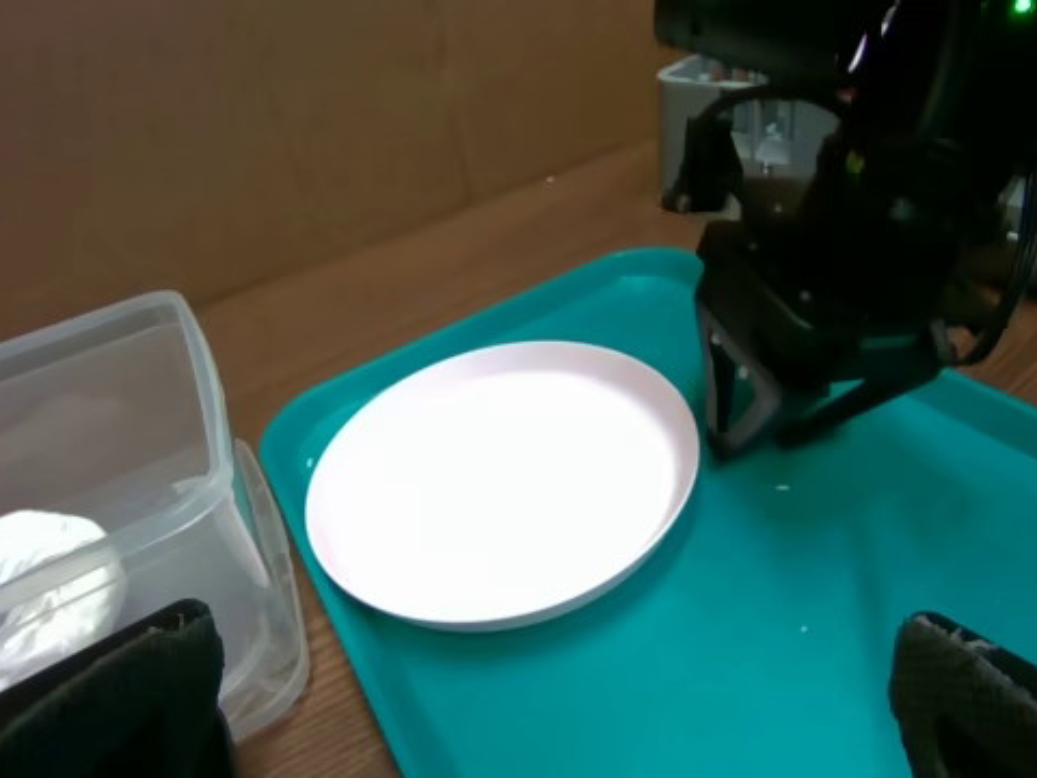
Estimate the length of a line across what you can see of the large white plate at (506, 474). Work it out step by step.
Actual size ~ 18.3 cm
Edges: (315, 550), (694, 423)
Size in pixels = sqrt((694 - 315)**2 + (550 - 423)**2) = 400 px
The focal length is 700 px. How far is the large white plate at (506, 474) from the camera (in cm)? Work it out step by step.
Distance = focal length * actual size / size in pixels = 700 * 18.3 / 400 = 32.0 cm
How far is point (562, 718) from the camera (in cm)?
24.8
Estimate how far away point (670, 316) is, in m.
0.445
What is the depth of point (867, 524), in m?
0.296
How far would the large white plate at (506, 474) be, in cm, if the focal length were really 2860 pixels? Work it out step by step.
Distance = focal length * actual size / size in pixels = 2860 * 18.3 / 400 = 130.8 cm
